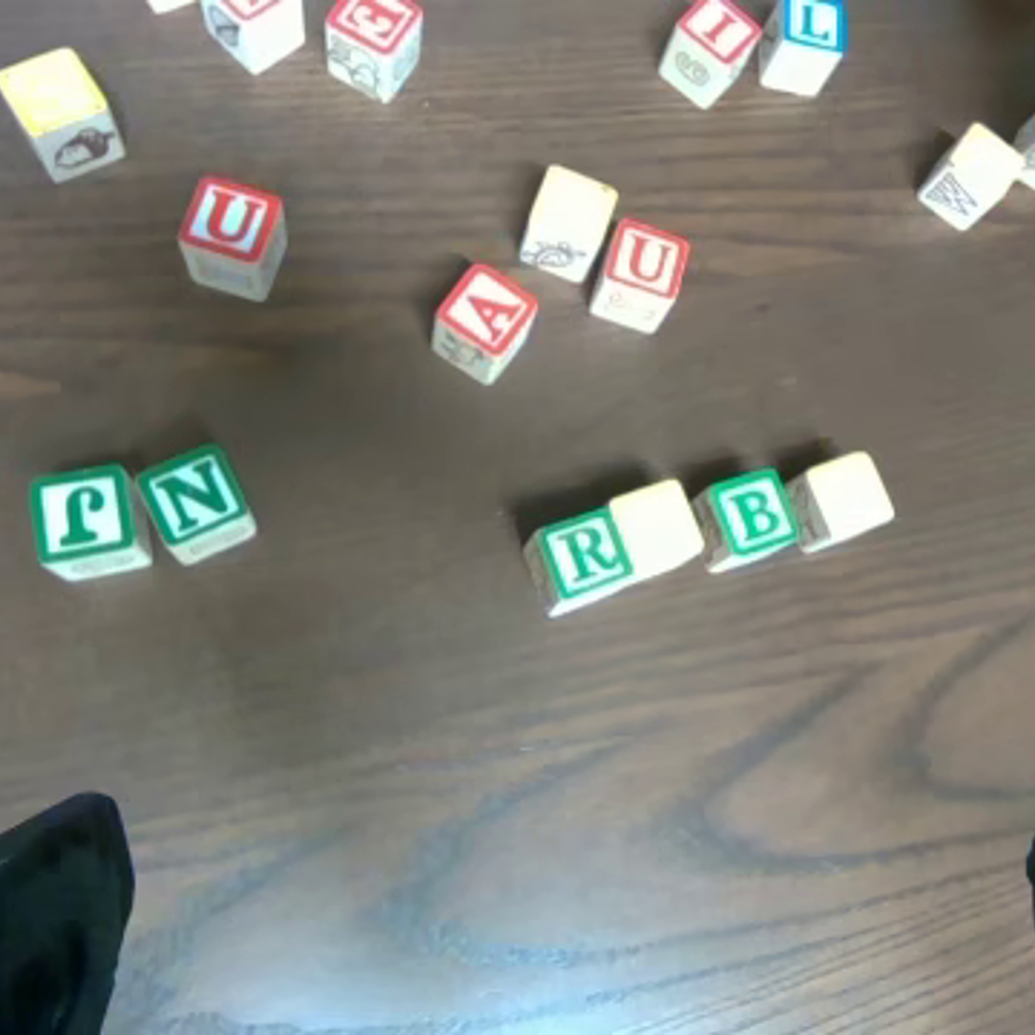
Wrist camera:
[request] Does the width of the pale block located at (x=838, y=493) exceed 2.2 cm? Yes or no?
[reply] Yes.
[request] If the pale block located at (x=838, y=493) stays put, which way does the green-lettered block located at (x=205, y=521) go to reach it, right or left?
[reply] Right.
